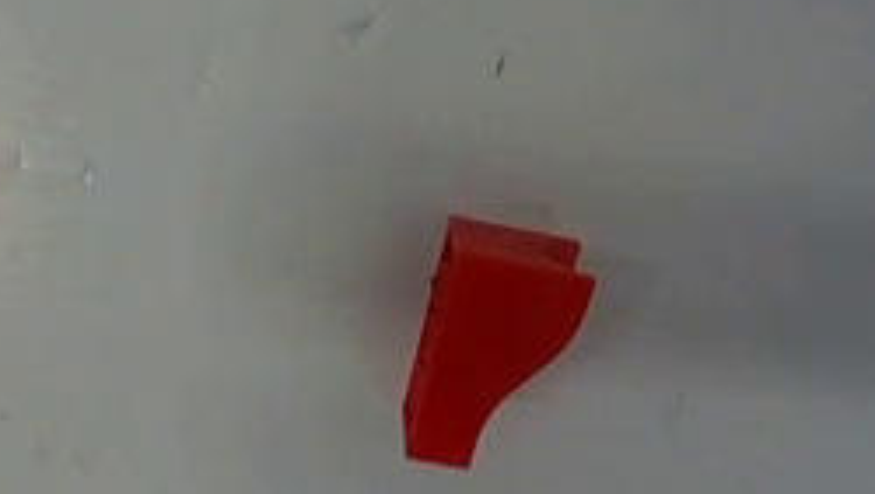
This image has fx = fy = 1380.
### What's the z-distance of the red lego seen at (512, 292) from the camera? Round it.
about 7 inches

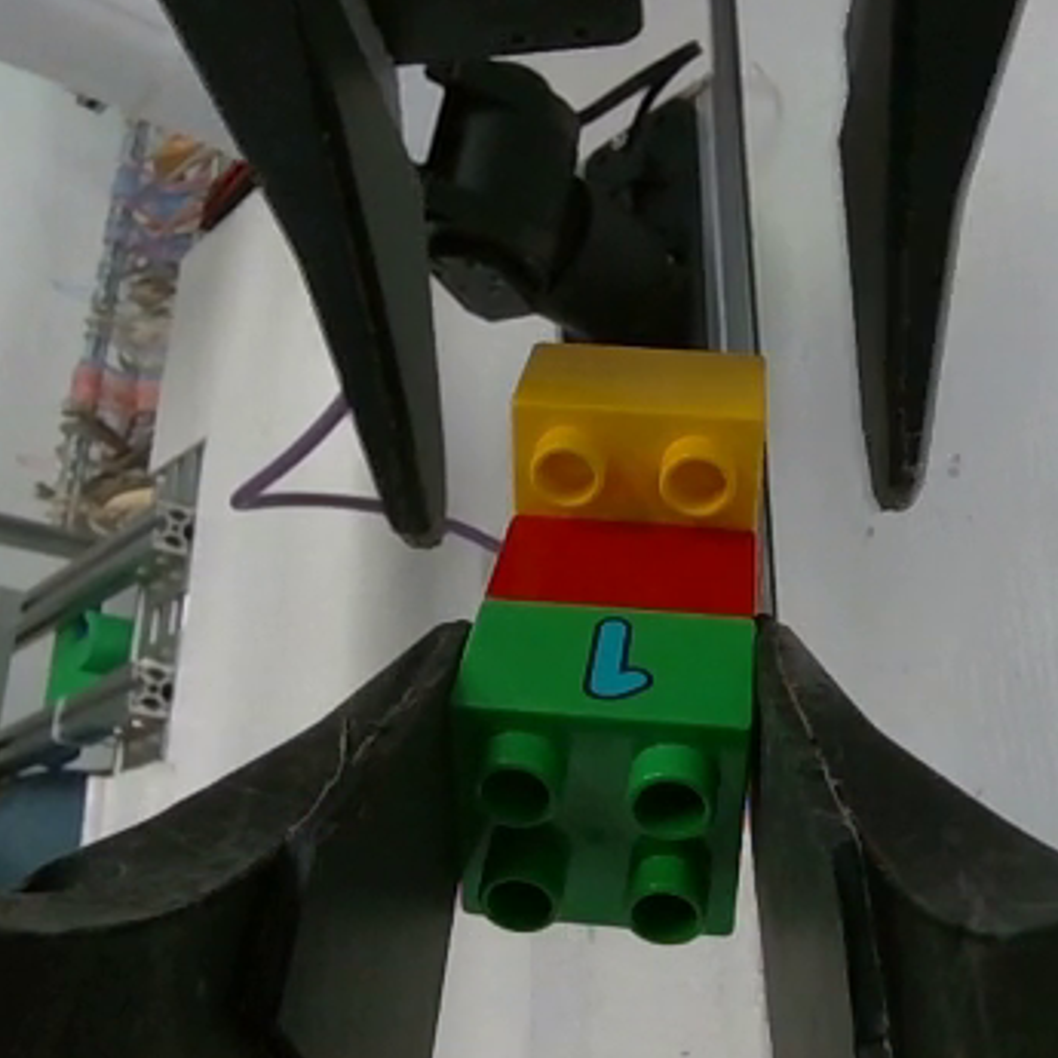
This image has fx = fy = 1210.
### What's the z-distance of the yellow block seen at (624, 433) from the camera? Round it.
about 6 inches

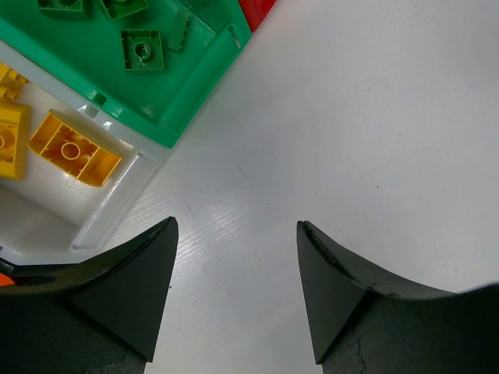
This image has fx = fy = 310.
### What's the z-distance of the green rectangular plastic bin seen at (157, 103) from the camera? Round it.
about 11 inches

